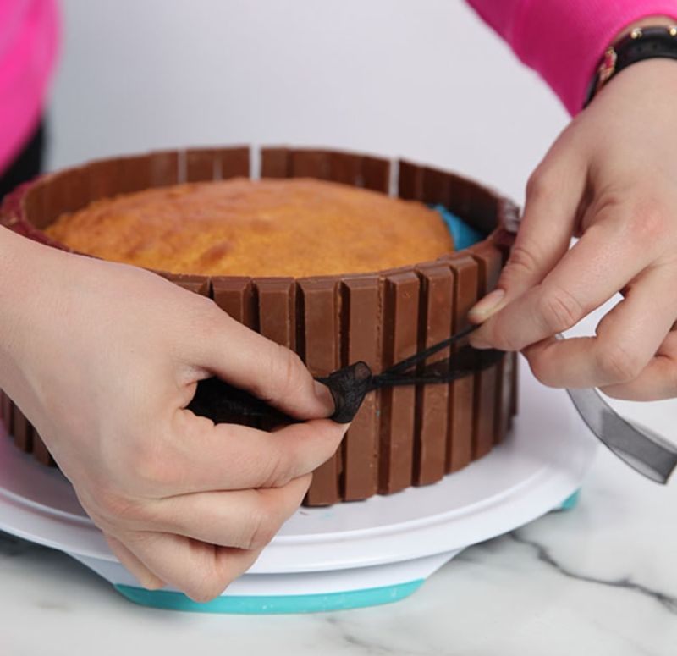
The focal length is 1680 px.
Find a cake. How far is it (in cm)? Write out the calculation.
Location: (255, 228)
Endpoints: (49, 228), (448, 232)
Size in pixels = √((448 − 49)² + (232 − 228)²) = 399 px
Real size ≈ 17.7 cm
Depth = focal length × real size ÷ size in pixels = 1680 × 17.7 ÷ 399 = 74.5 cm
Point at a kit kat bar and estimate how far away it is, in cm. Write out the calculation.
Location: (366, 415)
Endpoints: (360, 498), (361, 276)
Size in pixels = √((361 − 360)² + (498 − 276)²) = 222 px
Real size ≈ 8.8 cm
Depth = focal length × real size ÷ size in pixels = 1680 × 8.8 ÷ 222 = 66.6 cm
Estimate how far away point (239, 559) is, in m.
0.612
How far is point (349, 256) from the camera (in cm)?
70.8
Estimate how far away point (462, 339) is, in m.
0.686
